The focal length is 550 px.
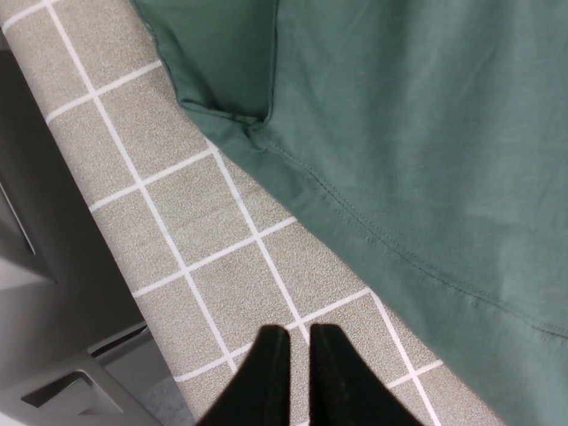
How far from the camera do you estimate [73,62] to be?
26.6 centimetres

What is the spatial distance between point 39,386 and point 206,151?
27.4 centimetres

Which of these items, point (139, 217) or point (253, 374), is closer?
point (253, 374)

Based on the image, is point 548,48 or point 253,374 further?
point 548,48

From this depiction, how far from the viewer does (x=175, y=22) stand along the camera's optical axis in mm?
261

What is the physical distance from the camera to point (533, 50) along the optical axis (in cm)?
26.2

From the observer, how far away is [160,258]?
27.2 cm

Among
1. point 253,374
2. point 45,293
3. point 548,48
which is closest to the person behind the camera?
point 253,374

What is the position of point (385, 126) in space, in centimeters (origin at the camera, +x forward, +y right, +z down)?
(26.3, 4.8, -4.1)

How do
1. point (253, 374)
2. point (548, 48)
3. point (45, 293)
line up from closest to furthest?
point (253, 374) → point (548, 48) → point (45, 293)

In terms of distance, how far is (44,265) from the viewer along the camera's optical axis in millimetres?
489

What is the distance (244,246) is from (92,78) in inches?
4.32

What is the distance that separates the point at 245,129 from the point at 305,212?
0.049m

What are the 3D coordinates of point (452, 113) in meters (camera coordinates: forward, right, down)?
(0.262, 0.080, -0.047)

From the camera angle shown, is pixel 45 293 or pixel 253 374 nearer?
pixel 253 374

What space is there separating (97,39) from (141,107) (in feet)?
0.126

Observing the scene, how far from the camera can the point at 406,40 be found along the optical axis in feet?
0.855

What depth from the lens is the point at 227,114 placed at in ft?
0.842

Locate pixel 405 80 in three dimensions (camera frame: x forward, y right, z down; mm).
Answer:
(261, 57, -63)

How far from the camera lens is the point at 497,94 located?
262mm

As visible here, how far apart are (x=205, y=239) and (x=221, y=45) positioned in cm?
9.4

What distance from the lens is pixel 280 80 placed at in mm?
247
